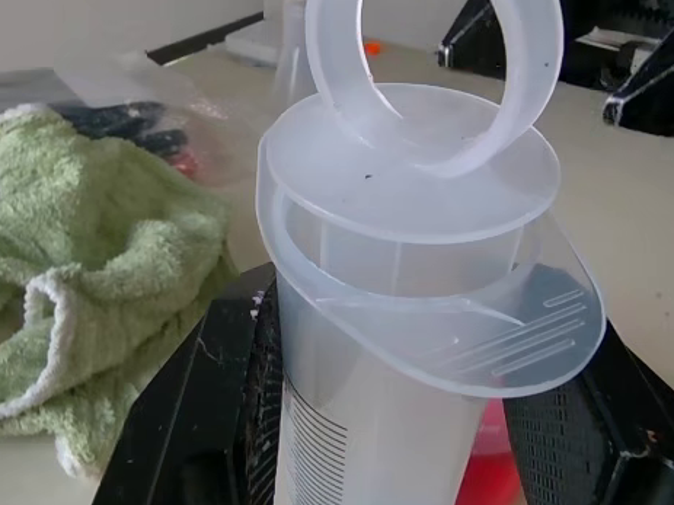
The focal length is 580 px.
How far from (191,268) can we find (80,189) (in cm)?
8.5

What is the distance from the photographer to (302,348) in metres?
0.084

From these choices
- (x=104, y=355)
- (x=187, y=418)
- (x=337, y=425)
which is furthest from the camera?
(x=104, y=355)

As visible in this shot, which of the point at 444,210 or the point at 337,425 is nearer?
the point at 444,210

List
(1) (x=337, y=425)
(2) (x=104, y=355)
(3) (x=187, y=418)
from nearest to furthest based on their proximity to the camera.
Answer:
(3) (x=187, y=418), (1) (x=337, y=425), (2) (x=104, y=355)

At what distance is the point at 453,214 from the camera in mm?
67

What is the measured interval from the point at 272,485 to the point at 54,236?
0.308 metres

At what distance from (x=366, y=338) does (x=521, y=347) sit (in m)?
0.019

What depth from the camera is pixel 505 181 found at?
0.072 metres

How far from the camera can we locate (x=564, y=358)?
0.069m

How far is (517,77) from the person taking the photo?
0.062 m

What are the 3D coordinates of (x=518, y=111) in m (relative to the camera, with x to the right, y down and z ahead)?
(0.020, -0.016, 0.064)

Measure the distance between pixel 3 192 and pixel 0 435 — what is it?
0.165 m

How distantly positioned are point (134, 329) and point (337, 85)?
271 mm

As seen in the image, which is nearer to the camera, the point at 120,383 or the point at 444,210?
the point at 444,210

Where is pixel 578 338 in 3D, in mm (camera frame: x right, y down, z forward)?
(29, 10, 70)

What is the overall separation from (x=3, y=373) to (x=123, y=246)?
0.113 metres

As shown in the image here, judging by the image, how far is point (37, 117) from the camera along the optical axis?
0.355 m

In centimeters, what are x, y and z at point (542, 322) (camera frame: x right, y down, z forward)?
(2.5, 0.9, 7.2)

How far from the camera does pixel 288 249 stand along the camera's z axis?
0.077 m

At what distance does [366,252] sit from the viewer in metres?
0.070

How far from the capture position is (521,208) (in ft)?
0.224

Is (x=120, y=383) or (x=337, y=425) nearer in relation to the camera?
(x=337, y=425)
